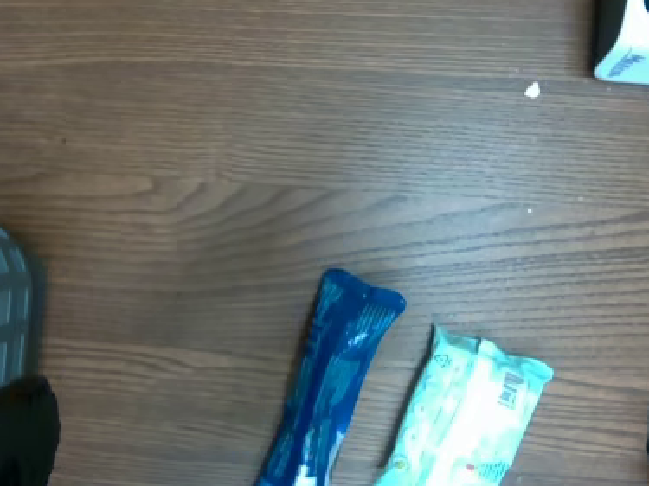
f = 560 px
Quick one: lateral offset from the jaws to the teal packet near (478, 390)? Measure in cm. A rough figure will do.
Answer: 9 cm to the right
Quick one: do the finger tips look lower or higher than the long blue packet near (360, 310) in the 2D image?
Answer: Lower
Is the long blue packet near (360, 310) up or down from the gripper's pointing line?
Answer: Down
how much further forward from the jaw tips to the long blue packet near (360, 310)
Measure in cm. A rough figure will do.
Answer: Approx. 24 cm
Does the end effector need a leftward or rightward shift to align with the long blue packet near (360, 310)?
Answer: Right
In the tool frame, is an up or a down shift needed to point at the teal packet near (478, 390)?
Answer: Down
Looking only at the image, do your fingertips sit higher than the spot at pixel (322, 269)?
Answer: No
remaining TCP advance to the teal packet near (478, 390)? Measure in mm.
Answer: Approx. 212 mm
